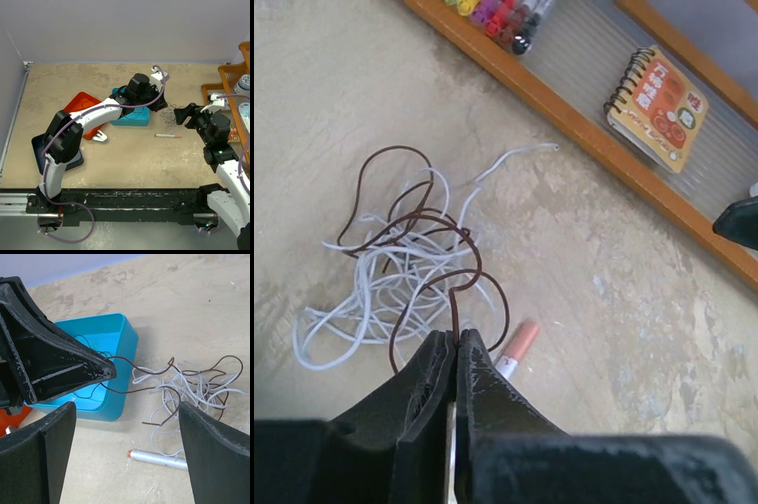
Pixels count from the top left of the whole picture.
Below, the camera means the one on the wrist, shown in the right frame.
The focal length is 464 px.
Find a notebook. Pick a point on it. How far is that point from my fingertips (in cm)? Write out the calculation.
Where the fingertips would meet: pixel (457, 340), depth ~ 14.8 cm
Notebook: pixel (661, 110), depth ~ 40.0 cm
Forward = object depth - fingertip depth = 40.0 - 14.8 = 25.2 cm
Right of the fingertips ~ 16.5 cm
Down from the fingertips ~ -15.7 cm
Distance = sqrt(forward**2 + right**2 + down**2) = sqrt(25.2**2 + 16.5**2 + (-15.7)**2) = 34.0 cm
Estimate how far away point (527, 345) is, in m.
0.317
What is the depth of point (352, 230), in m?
0.302
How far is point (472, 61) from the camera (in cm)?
37.6
